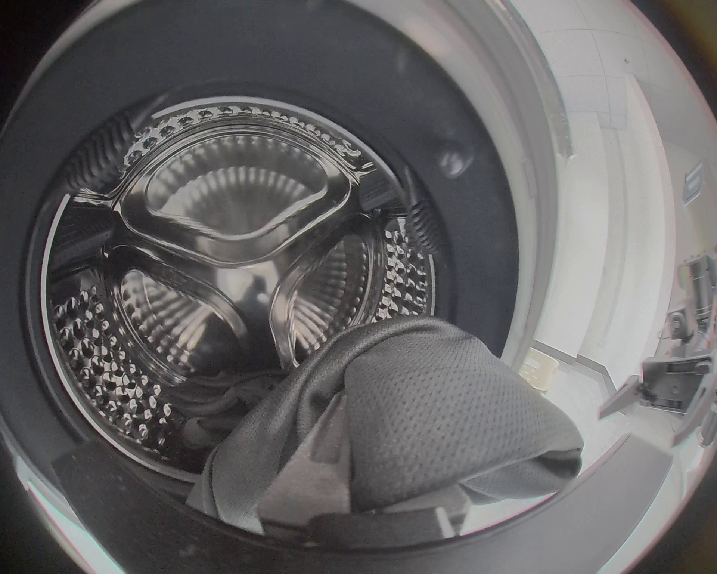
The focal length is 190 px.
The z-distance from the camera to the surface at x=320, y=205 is thirty-one centimetres.
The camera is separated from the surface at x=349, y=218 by thirty-five centimetres.
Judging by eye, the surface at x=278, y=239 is twenty-eight centimetres from the camera.
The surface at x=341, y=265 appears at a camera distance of thirty-eight centimetres.
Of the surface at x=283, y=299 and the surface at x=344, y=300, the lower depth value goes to the surface at x=283, y=299.
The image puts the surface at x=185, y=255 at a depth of twenty-two centimetres.
